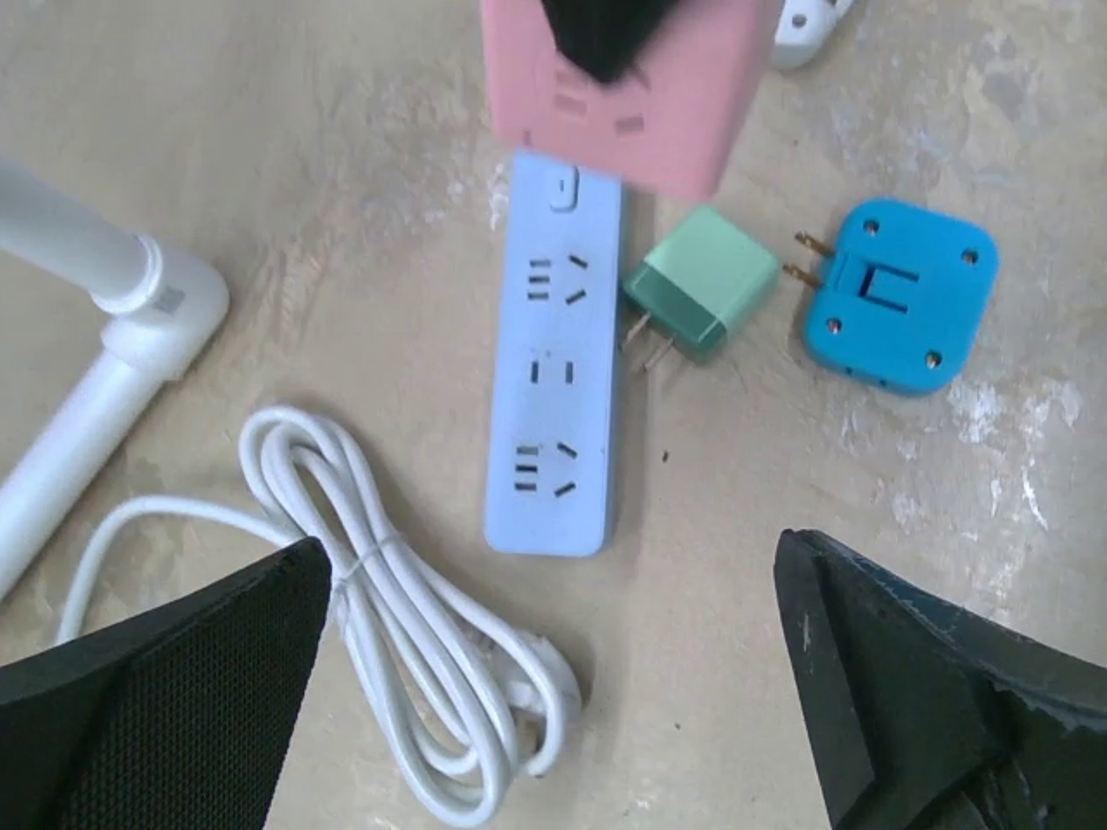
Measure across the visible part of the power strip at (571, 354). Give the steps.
Physical span: about 4.4 cm
Edges: (497, 351), (616, 357)
Apparent span = sqrt((616 - 497)^2 + (357 - 351)^2) = 119 px
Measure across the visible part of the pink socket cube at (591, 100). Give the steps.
Physical span: about 5.9 cm
Edges: (490, 100), (751, 100)
Apparent span = 751 - 490 = 261 px
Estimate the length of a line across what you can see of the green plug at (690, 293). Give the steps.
Physical span: about 4.1 cm
Edges: (651, 254), (730, 333)
Apparent span = sqrt((730 - 651)^2 + (333 - 254)^2) = 112 px
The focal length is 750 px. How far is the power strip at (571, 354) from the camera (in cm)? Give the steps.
Distance = focal length * physical span / apparent span = 750 * 4.4 / 119 = 27.7 cm
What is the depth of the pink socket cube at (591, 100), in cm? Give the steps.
Distance = focal length * physical span / apparent span = 750 * 5.9 / 261 = 17.0 cm
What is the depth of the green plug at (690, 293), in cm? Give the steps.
Distance = focal length * physical span / apparent span = 750 * 4.1 / 112 = 27.5 cm
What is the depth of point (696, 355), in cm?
29.0
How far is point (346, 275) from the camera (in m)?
0.320
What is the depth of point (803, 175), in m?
0.296
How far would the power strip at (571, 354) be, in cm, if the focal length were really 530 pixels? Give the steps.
Distance = focal length * physical span / apparent span = 530 * 4.4 / 119 = 19.6 cm
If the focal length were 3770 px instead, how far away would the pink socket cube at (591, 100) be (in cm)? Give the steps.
Distance = focal length * physical span / apparent span = 3770 * 5.9 / 261 = 85.2 cm
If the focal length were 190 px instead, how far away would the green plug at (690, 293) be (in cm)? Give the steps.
Distance = focal length * physical span / apparent span = 190 * 4.1 / 112 = 7.0 cm
